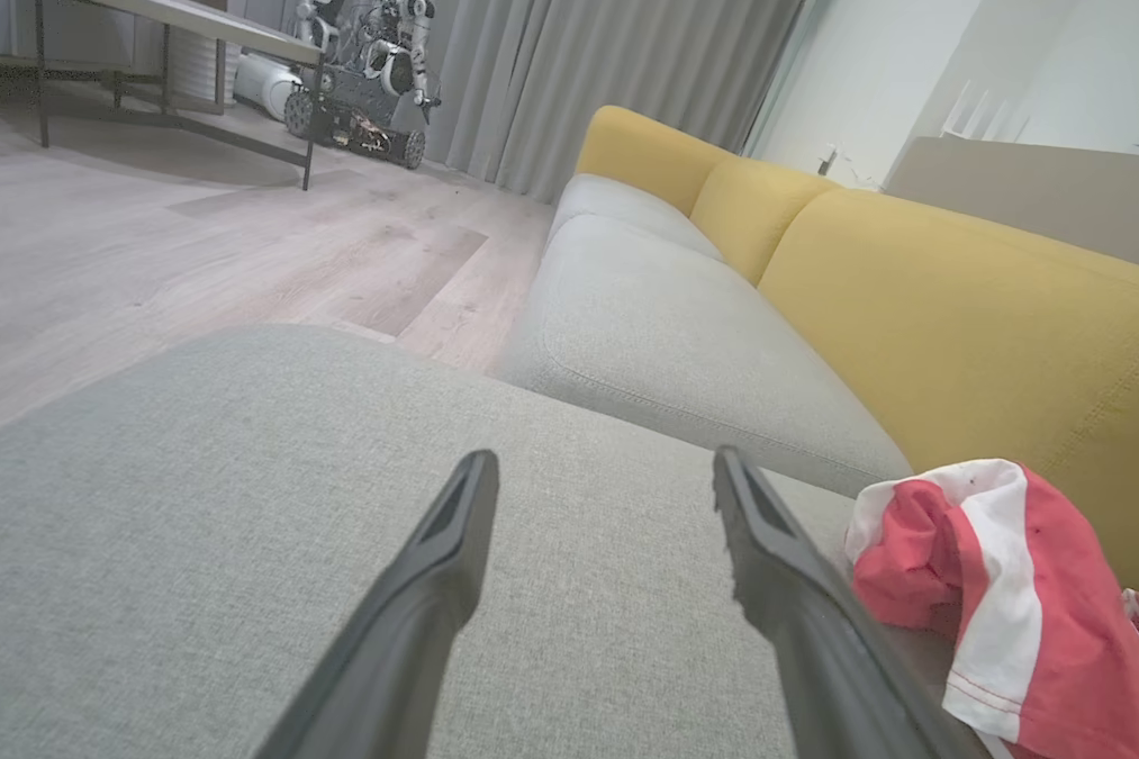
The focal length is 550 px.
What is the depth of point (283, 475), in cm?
27.4
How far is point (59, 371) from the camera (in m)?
0.780
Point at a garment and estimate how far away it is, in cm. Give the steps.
Position in the image: (968, 547)
Edge pixels: (992, 753), (1125, 597)
Span in pixels = sqrt((1125 - 992)^2 + (753 - 597)^2) = 205 px
Real span: about 9.9 cm
Depth = focal length * real span / span in pixels = 550 * 9.9 / 205 = 26.6 cm
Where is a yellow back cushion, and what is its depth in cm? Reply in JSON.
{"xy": [1023, 350], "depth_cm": 69.0}
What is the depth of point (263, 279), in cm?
124.9
